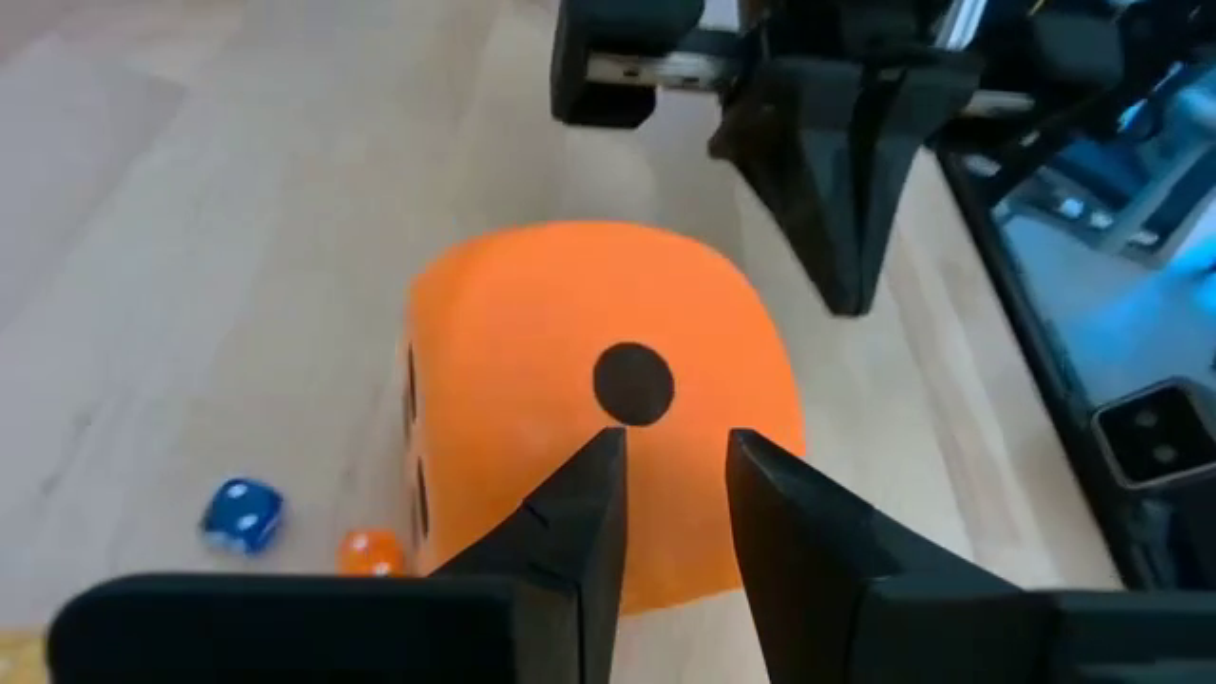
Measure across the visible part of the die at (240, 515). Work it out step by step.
Actual size: about 1.9 cm
Edge pixels: (210, 500), (277, 533)
Size in pixels = sqrt((277 - 210)^2 + (533 - 500)^2) = 75 px
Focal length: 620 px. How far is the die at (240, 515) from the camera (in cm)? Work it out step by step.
Distance = focal length * actual size / size in pixels = 620 * 1.9 / 75 = 15.7 cm
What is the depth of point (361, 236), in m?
0.24
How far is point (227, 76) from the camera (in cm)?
25.3
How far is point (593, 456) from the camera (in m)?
0.09
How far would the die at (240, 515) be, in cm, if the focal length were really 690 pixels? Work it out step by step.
Distance = focal length * actual size / size in pixels = 690 * 1.9 / 75 = 17.5 cm
